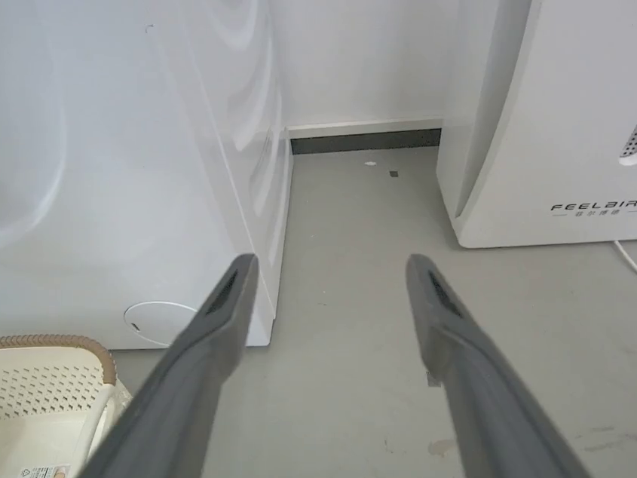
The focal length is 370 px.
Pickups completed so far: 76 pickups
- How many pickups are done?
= 76 pickups have been completed so far.
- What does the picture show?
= Two gripper fingers point over a grey floor between two white appliances, with a cream basket at the lower left.
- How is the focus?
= Slightly soft, with blurry gripper fingers
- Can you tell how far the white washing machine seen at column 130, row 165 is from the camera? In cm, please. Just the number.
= 29.1
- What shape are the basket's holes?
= The holes in the basket are small and roundish.
